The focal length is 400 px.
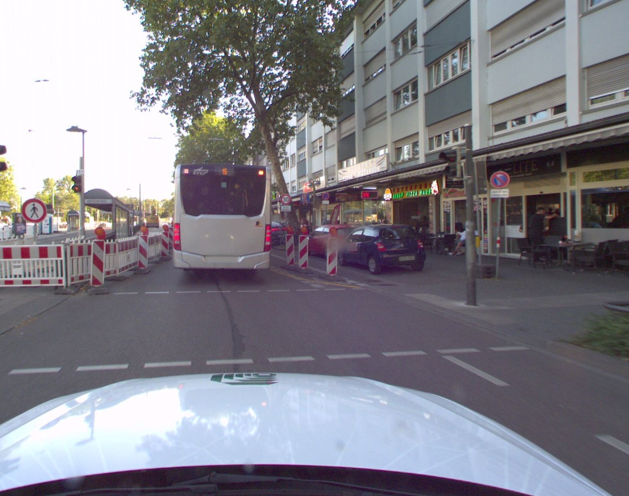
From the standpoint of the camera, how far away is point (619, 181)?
12568 millimetres

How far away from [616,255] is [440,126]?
30.6 feet

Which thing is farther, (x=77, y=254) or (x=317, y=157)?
(x=317, y=157)

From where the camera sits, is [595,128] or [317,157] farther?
[317,157]

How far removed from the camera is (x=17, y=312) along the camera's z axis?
615 centimetres

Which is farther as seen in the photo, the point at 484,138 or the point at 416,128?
the point at 416,128

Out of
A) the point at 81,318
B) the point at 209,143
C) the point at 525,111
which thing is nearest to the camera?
the point at 81,318

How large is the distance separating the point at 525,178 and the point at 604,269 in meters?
4.58

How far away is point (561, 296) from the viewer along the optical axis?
30.3ft

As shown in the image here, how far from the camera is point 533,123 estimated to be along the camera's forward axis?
15.0 metres

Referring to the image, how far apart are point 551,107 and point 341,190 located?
39.3ft

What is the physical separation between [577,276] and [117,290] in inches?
453

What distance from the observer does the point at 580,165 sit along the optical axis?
43.7 ft

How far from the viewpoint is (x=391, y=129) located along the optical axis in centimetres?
2322

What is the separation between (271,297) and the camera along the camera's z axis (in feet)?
27.5

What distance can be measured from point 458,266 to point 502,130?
227 inches

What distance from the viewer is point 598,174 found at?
13314 millimetres

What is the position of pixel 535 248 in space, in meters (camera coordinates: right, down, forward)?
(6.80, -0.06, 14.46)

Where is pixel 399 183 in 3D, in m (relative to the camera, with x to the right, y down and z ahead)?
(4.15, -3.39, 21.91)

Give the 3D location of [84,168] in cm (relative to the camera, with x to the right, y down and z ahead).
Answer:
(-762, -257, 1197)

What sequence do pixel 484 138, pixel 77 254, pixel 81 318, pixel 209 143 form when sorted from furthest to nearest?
pixel 209 143 > pixel 484 138 > pixel 77 254 > pixel 81 318

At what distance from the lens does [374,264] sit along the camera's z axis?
41.9 feet

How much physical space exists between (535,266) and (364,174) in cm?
1061
